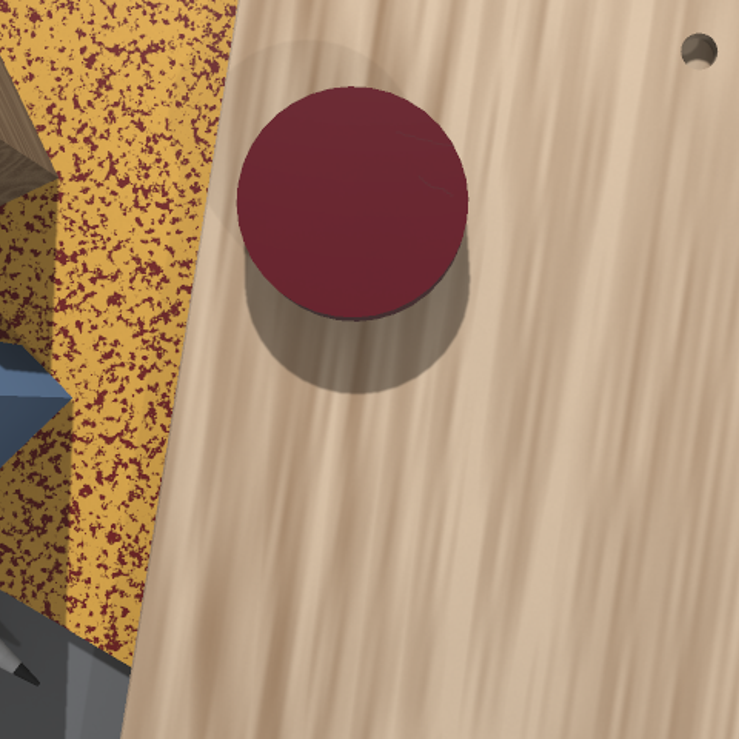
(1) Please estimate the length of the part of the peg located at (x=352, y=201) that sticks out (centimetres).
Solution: 1.2 centimeters
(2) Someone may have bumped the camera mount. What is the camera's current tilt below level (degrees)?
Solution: 87°
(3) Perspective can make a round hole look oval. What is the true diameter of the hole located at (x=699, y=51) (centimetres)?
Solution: 0.8 centimeters
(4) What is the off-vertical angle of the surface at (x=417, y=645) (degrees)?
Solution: 90°
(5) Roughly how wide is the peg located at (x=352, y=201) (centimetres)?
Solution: 4.7 centimeters
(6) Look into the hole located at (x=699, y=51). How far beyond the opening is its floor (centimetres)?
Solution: 0.4 centimeters
